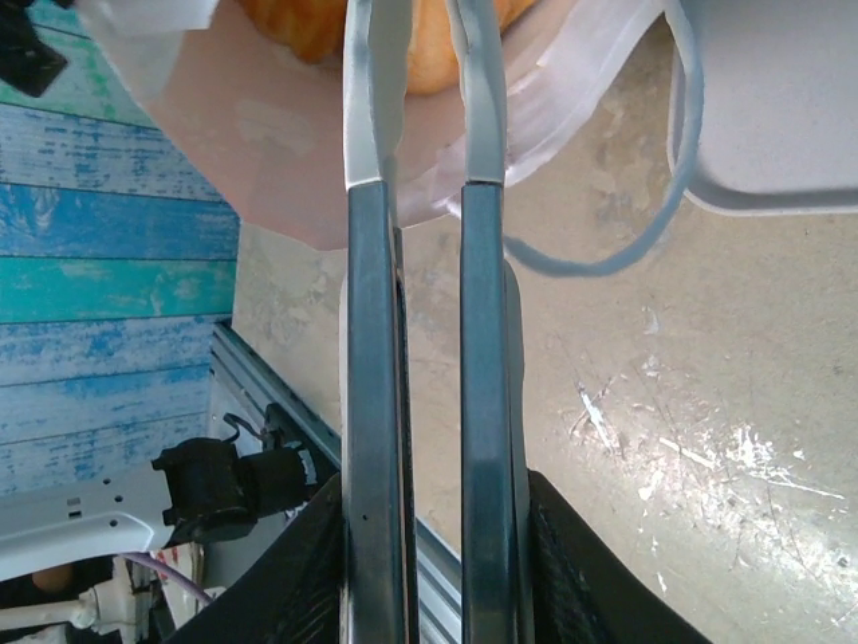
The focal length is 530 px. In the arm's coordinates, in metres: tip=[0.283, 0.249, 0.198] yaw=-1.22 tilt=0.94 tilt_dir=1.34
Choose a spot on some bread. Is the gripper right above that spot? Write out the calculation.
Bread: pixel (309, 26)
Going straight down, the gripper lands at: (780, 385)
Gap right in the image ≈ -0.179 m
Gap up in the image ≈ 0.181 m
Image right, in the arm's axes = (cos(yaw), sin(yaw)) = (cos(-1.22), sin(-1.22)) = (0.344, -0.939)
Image up, in the arm's axes = (-sin(yaw), cos(yaw)) = (0.939, 0.344)
Move = gap right * image right + gap up * image up = -0.179 * (0.344, -0.939) + 0.181 * (0.939, 0.344) = (0.108, 0.230) m
Target = tip + move = (0.283, 0.249) + (0.108, 0.230) = (0.391, 0.479) m
Length of the move = sqrt(0.108^2 + 0.230^2) = 0.254 m
Lined up (within 0.02 m)? 0.254 >= 0.02, so no
